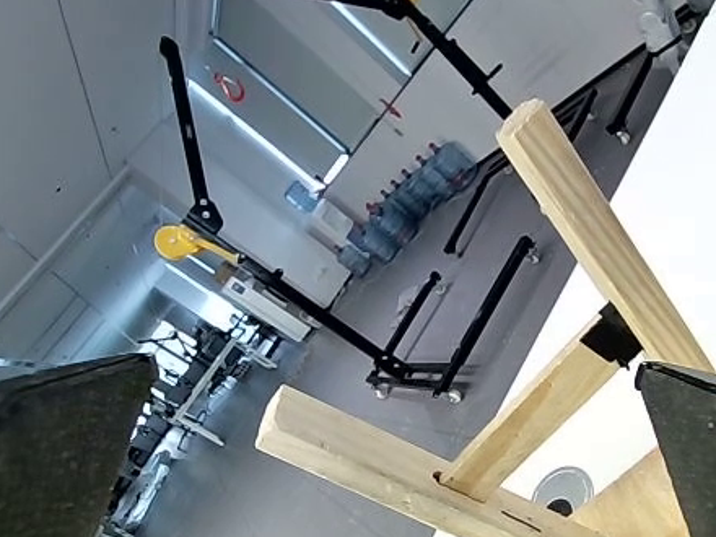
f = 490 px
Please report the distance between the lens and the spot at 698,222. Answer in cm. 41.9 centimetres
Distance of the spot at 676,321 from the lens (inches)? 6.9 inches
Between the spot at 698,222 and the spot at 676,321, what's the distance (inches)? 12.1 inches
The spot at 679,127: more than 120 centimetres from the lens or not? No
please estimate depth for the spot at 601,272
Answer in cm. 17.6 centimetres
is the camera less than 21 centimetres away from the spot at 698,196 No
